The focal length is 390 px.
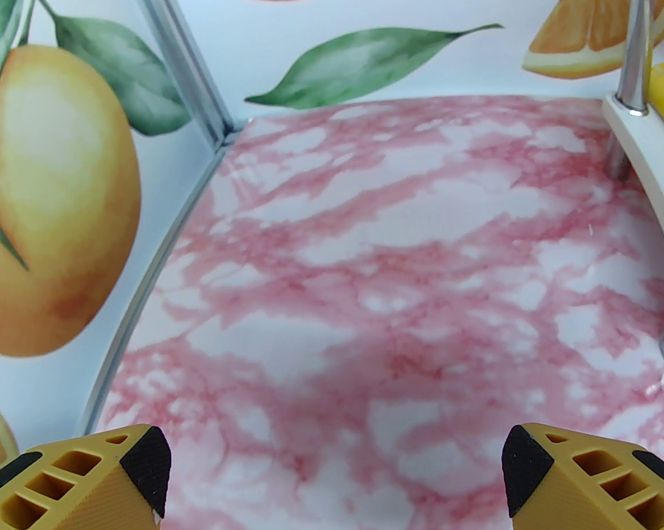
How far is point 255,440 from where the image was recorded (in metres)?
0.195

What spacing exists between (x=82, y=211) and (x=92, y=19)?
0.206m

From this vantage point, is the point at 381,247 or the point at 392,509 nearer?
the point at 392,509

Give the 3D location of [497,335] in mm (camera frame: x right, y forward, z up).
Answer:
(90, 196, -39)

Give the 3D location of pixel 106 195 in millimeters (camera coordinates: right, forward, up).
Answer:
(-226, 334, 69)

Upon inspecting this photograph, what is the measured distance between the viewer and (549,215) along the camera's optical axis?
234 millimetres

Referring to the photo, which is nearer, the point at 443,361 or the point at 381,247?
the point at 443,361

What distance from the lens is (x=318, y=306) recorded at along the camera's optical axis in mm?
241

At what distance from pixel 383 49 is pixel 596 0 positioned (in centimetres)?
25.2

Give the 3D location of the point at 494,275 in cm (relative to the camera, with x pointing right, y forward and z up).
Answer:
(9.8, 22.0, -0.6)

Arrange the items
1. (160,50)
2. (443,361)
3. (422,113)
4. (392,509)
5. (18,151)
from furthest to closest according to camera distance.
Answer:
1. (160,50)
2. (422,113)
3. (18,151)
4. (443,361)
5. (392,509)

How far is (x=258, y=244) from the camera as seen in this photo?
11.52 inches

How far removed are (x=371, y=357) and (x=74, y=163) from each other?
312 millimetres

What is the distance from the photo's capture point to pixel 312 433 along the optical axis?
0.190 metres

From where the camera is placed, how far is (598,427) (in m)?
0.145

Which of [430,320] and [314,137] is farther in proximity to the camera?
[314,137]

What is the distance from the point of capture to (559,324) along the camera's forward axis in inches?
7.35

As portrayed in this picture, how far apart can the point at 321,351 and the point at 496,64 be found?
1.128 ft

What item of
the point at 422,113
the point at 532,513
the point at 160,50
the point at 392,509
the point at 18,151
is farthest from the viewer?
the point at 160,50

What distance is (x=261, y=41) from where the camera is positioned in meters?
0.386

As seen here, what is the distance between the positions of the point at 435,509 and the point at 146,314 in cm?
24.5

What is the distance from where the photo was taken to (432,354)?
201 mm

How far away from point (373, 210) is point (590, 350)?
17.8cm
